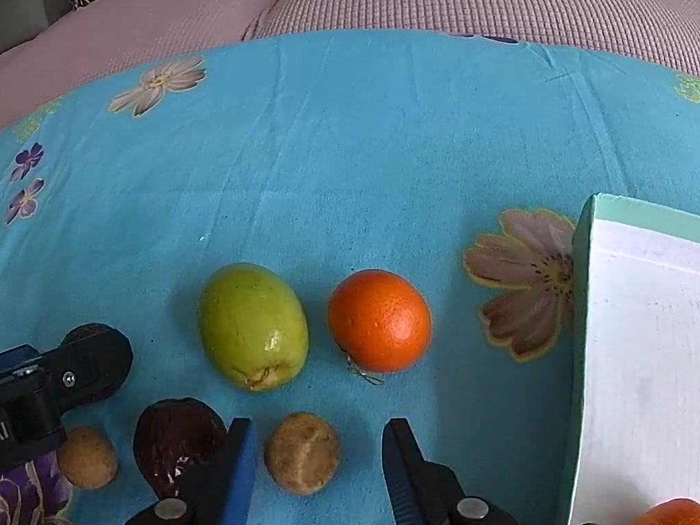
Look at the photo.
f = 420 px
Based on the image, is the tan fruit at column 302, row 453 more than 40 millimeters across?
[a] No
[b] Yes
a

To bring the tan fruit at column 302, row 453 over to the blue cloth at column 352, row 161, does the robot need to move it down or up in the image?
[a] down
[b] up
b

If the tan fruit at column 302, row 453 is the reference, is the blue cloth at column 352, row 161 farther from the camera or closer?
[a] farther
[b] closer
a

